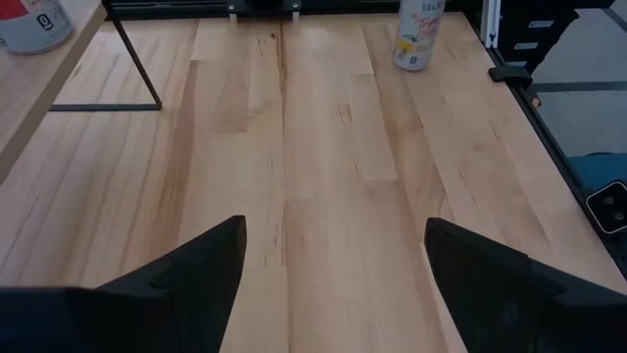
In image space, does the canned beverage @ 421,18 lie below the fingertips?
no
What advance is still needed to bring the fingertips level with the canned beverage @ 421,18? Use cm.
37.3 cm
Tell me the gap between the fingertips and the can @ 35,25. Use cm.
29.4 cm
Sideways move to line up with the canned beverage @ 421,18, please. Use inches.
5.1 in right
